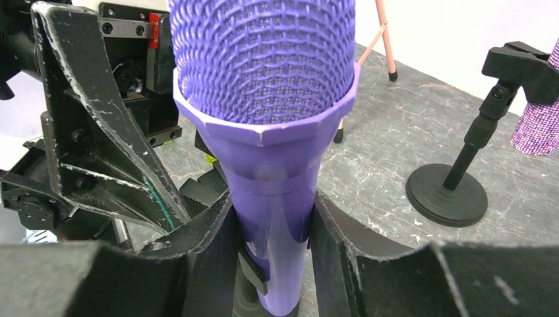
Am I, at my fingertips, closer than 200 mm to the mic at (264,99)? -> yes
